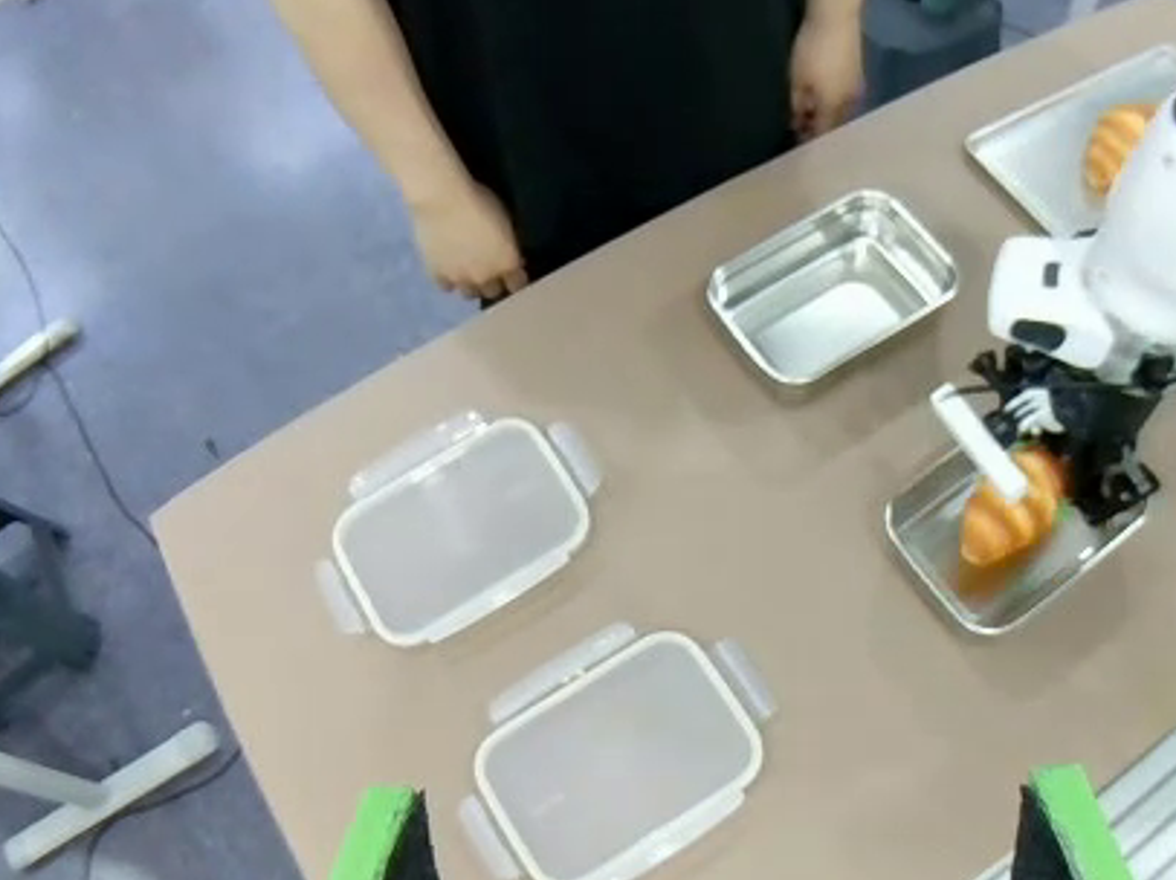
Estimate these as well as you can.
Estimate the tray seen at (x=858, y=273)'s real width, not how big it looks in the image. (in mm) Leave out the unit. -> 121
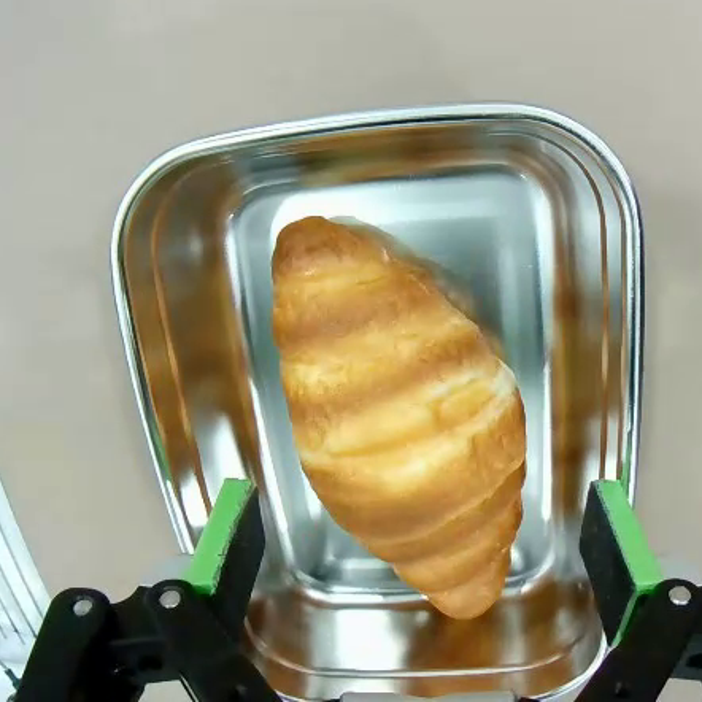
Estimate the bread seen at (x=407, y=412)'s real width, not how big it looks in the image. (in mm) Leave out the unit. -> 62
